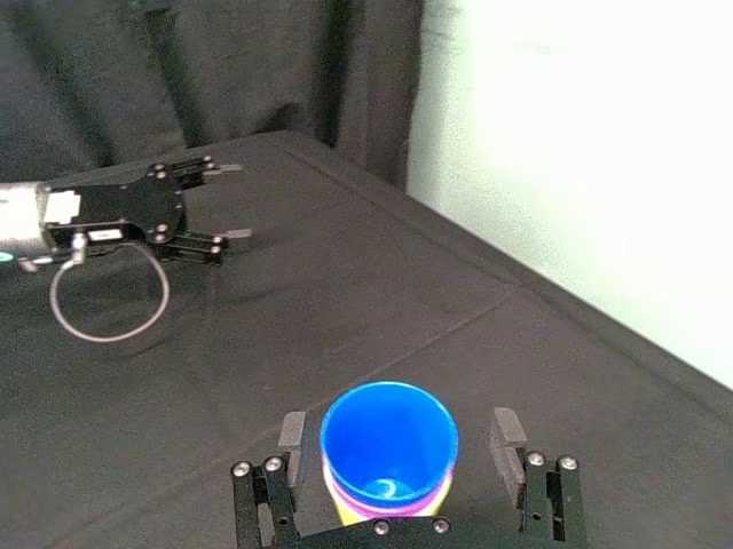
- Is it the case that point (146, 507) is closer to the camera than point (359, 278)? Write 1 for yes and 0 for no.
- 1
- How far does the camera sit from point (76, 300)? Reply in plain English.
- Point (76, 300) sits about 456 mm away.
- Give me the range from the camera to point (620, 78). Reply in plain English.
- Maybe 592 mm.
